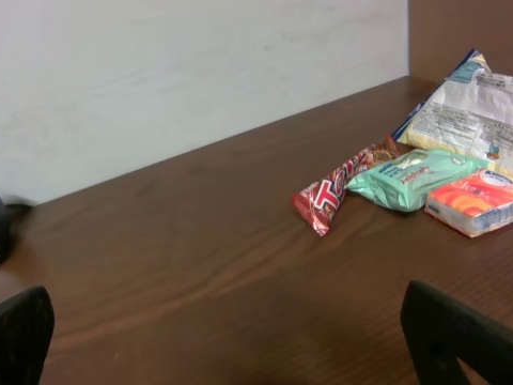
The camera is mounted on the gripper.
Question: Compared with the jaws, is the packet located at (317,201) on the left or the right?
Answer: right

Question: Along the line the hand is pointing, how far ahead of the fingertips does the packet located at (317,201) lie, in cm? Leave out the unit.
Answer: 24.6

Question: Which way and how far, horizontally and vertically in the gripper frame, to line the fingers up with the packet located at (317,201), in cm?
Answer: 9.7 right and 8.5 down

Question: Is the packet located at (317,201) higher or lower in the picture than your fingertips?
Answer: higher

